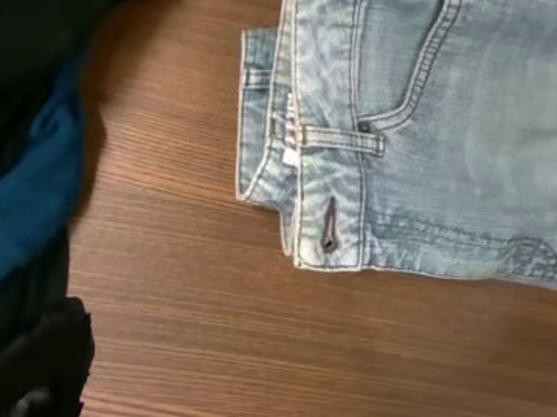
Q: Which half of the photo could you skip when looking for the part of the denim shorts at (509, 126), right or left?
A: Left
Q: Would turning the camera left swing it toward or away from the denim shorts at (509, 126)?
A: Away from
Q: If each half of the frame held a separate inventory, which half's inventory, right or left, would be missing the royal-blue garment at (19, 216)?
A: Right
